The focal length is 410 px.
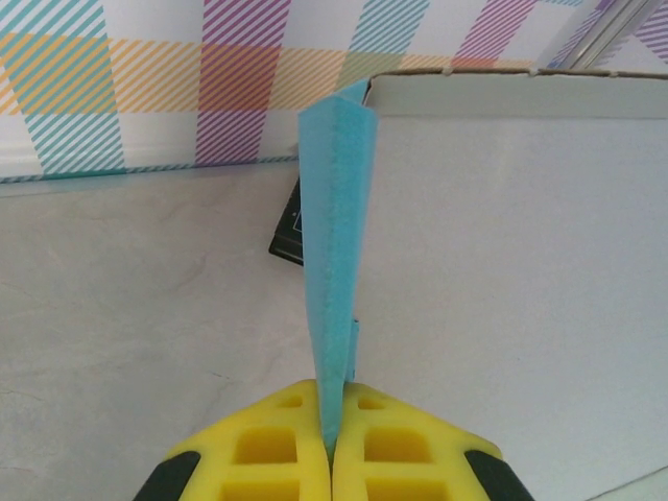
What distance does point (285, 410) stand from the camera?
77mm

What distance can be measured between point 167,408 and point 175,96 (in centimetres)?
33.3

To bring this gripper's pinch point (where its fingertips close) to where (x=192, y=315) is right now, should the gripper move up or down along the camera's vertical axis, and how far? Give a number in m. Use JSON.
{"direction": "down", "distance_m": 0.033}

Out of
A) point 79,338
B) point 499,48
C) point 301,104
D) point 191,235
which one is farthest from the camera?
point 499,48

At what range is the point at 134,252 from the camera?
45.4cm

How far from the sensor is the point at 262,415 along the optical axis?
7.4 cm

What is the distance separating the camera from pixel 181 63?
43.0 centimetres

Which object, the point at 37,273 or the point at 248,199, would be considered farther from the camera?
the point at 248,199

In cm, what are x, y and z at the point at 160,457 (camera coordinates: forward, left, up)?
(36.0, 14.9, -18.3)

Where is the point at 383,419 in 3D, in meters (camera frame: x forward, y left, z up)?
(0.073, -0.010, -0.030)

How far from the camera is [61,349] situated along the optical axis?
38.1cm

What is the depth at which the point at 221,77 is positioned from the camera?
0.464 meters

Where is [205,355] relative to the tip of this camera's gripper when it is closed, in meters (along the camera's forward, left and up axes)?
(0.326, 0.127, -0.071)

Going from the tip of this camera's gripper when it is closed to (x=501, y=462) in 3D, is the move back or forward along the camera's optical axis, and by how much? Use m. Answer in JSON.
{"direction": "back", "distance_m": 0.033}

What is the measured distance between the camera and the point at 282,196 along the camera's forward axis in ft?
1.843

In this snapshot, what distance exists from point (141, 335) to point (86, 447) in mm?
106

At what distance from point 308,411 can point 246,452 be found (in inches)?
0.51

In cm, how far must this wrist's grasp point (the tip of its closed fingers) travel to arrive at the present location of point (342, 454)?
3.0

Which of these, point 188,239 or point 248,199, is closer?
point 188,239

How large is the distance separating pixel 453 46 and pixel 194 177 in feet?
1.299

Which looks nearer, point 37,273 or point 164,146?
point 37,273

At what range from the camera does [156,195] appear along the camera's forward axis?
501 mm

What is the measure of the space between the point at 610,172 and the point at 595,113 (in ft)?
0.056

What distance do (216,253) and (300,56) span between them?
0.825 ft

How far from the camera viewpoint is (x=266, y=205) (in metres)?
0.547

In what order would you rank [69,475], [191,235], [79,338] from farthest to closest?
[191,235] > [79,338] > [69,475]

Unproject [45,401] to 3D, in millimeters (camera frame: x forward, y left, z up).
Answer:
(356, 248, -131)
